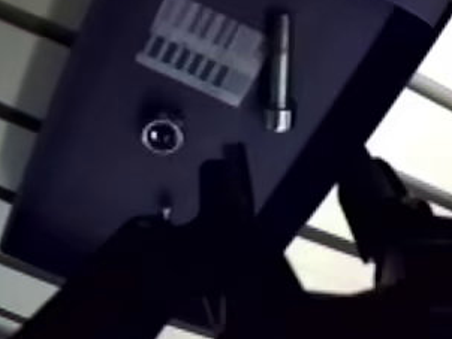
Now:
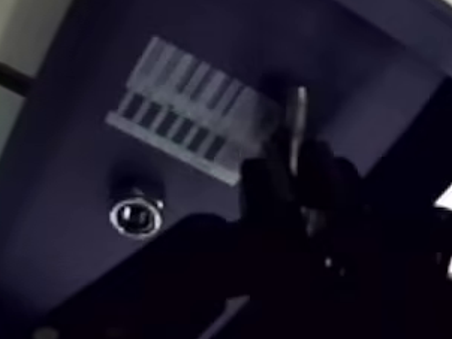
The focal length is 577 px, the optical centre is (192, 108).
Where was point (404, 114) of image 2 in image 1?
[365, 40]
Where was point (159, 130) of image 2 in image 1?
[177, 65]
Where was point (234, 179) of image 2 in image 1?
[236, 102]
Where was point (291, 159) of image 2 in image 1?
[281, 73]
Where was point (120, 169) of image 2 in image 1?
[148, 99]
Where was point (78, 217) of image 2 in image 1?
[115, 145]
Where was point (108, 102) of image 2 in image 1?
[137, 45]
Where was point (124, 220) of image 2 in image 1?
[153, 140]
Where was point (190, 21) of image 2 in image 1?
out of view
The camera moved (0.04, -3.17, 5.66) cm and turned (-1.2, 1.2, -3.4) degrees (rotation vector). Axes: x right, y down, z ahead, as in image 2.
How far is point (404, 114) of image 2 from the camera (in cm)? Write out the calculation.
Match in image 1: (365, 40)
Lens distortion: too large to triangulate
Depth: about 18.1 cm
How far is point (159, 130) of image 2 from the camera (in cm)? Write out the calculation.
Match in image 1: (177, 65)
Lens distortion: small
With the camera's turn undone = (177, 65) rotated by (1.2, -1.2, 3.4) degrees = (168, 52)
Parallax in y = 52 - 130 = -78 px
Pixels from centre = 52 - 108 = -56 px
Depth = (focal length * move down - pixels from centre * move ahead) / parallax = (577 * (-3.17) - (-56) * 5.66) / (-78) = (-1829.09 - (-316.96)) / (-78) = -1512.13 / (-78) = 19.4 cm
